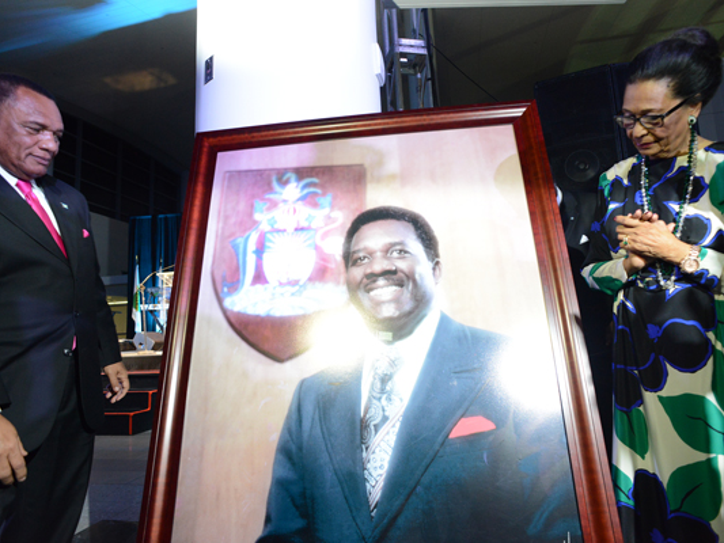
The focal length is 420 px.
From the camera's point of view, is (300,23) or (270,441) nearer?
(270,441)

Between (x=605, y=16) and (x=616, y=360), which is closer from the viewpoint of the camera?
(x=616, y=360)

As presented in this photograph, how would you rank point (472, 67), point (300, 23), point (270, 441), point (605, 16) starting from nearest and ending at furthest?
point (270, 441) < point (300, 23) < point (605, 16) < point (472, 67)

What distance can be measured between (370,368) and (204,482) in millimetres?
286

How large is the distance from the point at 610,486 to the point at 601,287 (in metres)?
0.45

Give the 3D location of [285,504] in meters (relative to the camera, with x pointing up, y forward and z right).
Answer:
(-0.32, 0.59, -0.10)

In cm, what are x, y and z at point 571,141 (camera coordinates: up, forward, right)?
(56, 179, 91)

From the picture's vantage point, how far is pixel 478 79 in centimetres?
737

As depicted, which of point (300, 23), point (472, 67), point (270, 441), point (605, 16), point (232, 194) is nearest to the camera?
point (270, 441)

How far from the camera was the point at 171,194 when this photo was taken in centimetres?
1097

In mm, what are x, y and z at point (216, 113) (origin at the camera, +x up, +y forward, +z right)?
(500, 1348, -458)

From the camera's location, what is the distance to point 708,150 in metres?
0.80

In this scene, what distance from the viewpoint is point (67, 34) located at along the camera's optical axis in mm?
5879

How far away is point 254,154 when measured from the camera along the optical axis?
77 centimetres

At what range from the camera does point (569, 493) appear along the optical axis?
52cm

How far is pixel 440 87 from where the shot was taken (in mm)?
7588

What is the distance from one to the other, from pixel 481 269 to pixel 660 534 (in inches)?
22.4

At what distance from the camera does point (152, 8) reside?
548 centimetres

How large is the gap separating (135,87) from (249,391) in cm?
824

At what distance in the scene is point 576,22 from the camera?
598cm

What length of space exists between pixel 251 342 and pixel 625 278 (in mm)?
700

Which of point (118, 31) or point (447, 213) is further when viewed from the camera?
point (118, 31)

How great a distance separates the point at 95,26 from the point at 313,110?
6338mm
